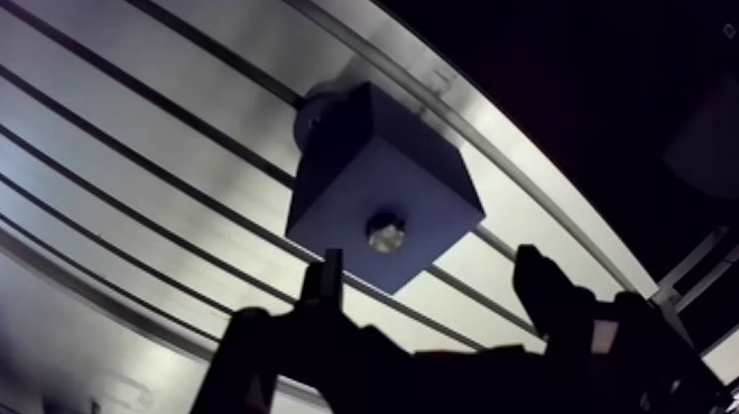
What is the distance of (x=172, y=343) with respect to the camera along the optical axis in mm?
378

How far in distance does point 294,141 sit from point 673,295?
7.898 feet

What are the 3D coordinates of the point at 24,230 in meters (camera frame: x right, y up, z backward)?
(-0.317, -0.020, -0.301)

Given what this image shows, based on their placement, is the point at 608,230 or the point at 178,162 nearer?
the point at 178,162

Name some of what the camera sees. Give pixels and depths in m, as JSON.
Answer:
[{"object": "blue block", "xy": [376, 177], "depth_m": 0.199}]

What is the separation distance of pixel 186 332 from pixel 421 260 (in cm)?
27.2

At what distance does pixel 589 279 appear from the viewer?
0.352 meters

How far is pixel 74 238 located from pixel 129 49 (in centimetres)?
18.5

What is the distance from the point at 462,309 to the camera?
367mm

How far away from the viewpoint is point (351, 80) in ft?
0.794

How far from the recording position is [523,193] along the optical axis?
0.293 m

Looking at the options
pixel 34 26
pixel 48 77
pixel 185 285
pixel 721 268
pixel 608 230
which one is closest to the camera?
pixel 34 26

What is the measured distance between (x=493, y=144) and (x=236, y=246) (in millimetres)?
200

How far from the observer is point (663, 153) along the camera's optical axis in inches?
42.86

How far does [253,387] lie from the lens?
0.315 ft

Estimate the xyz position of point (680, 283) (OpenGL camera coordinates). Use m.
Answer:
(1.642, -0.393, -1.811)

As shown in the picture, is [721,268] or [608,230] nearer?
[608,230]

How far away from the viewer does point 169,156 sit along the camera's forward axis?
266mm
